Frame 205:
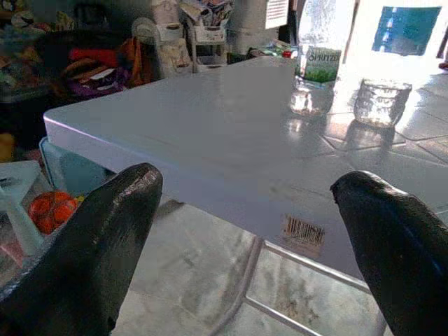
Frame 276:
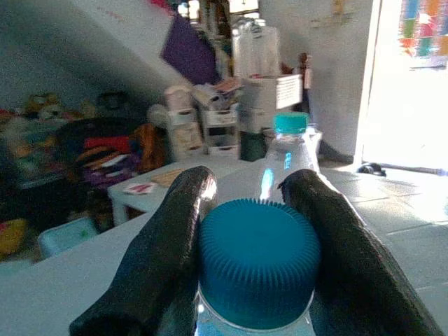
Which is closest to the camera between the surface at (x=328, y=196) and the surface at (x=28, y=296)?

the surface at (x=328, y=196)

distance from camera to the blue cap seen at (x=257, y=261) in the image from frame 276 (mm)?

62mm

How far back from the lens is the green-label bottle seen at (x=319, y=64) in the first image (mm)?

359mm

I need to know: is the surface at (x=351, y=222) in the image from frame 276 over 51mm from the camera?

yes

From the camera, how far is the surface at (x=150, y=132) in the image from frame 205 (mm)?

306mm

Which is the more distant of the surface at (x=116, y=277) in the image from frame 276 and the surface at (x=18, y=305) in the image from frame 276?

the surface at (x=18, y=305) in the image from frame 276

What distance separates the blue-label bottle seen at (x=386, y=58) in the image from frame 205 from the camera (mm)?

349mm

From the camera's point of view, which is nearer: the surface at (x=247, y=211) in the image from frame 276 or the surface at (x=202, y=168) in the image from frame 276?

the surface at (x=247, y=211) in the image from frame 276

